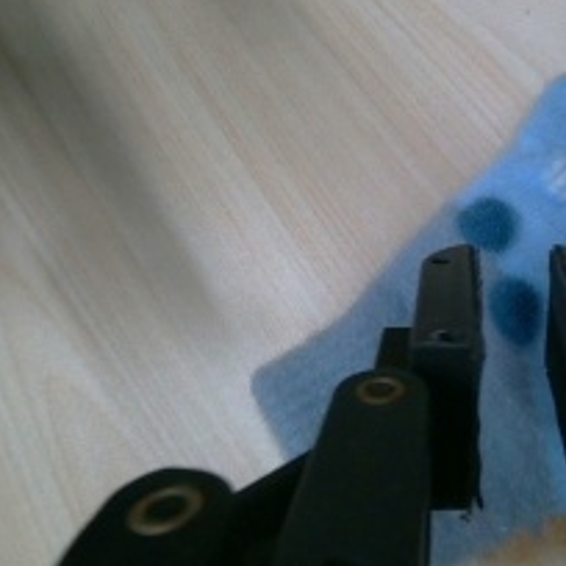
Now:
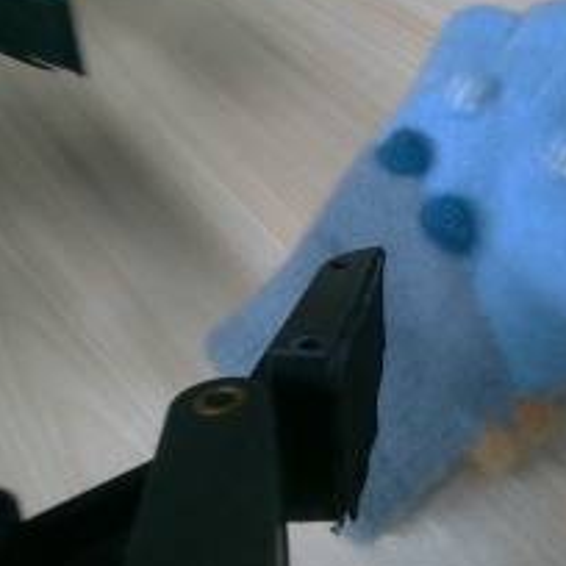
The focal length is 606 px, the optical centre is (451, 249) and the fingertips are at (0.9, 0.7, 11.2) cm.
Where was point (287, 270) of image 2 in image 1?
[347, 325]
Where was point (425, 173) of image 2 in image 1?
[505, 249]
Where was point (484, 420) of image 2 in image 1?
[515, 527]
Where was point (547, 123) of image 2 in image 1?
out of view
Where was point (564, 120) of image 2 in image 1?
out of view
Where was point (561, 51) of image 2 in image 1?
out of view
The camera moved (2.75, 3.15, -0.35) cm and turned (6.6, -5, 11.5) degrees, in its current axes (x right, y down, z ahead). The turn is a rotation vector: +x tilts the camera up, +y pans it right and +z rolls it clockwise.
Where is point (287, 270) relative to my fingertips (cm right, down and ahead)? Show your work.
Same point in image 1: (347, 325)
Lens distortion: small
Corrected for the turn = (347, 325) rotated by (-6.6, 5, -11.5) degrees = (423, 410)
Parallax in y = 410 - 270 = 140 px
Pixels from centre = 410 - 249 = 161 px
Depth = (focal length * move down - pixels from centre * move ahead) / parallax = (606 * 3.15 - 161 * (-0.35)) / 140 = (1908.9 - (-56.35)) / 140 = 1965.25 / 140 = 14.0 cm
Right of the camera = (x - centre x) * depth / focal length = (287 - 451) * 14.0 / 606 = -3.8 cm
Down from the camera = (y - centre y) * depth / focal length = (270 - 249) * 14.0 / 606 = 0.5 cm
Offset = (right, down, depth) - fingertips = (-3.8, 0.5, 14.0) - (0.9, 0.7, 11.2) = (-4.7, -0.2, 2.8) cm
Between the fingers? no
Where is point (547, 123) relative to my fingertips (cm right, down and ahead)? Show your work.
Same point in image 1: out of view, so can't triangulate
Estimated depth: about 14.7 cm
Right of the camera = (x - centre x) * depth / focal length = (547 - 451) * 14.7 / 606 = 2.3 cm
Down from the camera = (y - centre y) * depth / focal length = (123 - 249) * 14.7 / 606 = -3.1 cm
Offset = (right, down, depth) - fingertips = (2.3, -3.1, 14.7) - (0.9, 0.7, 11.2) = (1.4, -3.8, 3.5) cm
Between the fingers? no
